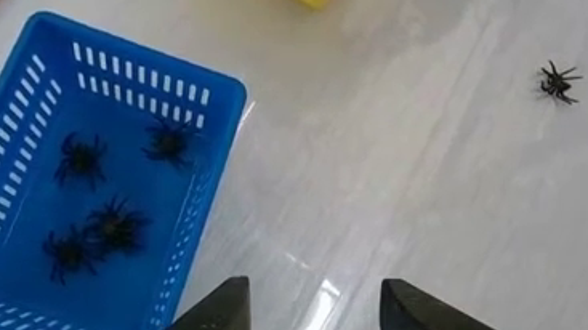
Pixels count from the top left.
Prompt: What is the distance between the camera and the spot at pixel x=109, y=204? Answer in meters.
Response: 0.288 meters

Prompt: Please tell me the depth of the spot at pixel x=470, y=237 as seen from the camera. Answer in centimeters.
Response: 33.4 centimeters

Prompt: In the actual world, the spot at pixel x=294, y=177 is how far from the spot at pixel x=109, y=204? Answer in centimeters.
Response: 11.0 centimeters

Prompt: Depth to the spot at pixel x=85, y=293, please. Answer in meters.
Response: 0.271 meters

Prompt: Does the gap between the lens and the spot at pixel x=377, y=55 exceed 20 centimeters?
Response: yes

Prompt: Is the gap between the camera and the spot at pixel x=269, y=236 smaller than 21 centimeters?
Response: no

